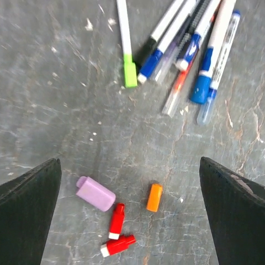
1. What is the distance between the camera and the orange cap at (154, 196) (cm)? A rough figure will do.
I'd say 28 centimetres.
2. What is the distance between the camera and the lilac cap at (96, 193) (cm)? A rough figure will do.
I'd say 26 centimetres.
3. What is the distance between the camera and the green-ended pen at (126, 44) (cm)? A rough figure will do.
I'd say 26 centimetres.
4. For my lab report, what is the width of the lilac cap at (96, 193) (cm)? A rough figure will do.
About 2 centimetres.
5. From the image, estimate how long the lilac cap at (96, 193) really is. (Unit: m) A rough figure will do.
About 0.05 metres.
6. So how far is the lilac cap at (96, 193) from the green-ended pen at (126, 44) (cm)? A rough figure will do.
About 16 centimetres, straight-line.
